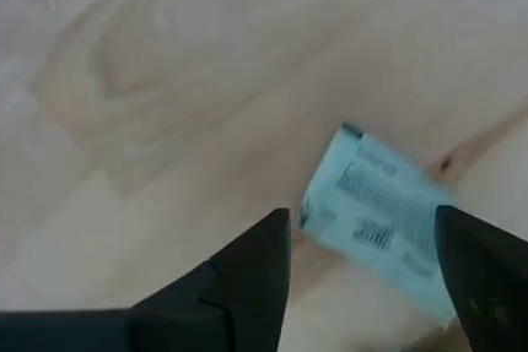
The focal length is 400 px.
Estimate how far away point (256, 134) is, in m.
0.112
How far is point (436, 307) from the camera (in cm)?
12.4
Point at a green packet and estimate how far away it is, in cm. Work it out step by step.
Position in the image: (373, 199)
Endpoints: (368, 266), (426, 176)
Size in the image = √((426 − 368)² + (266 − 176)²) = 107 px
True size ≈ 3.2 cm
Distance from the camera = focal length × true size / size in the image = 400 × 3.2 / 107 = 12.0 cm
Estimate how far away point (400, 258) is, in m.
0.118
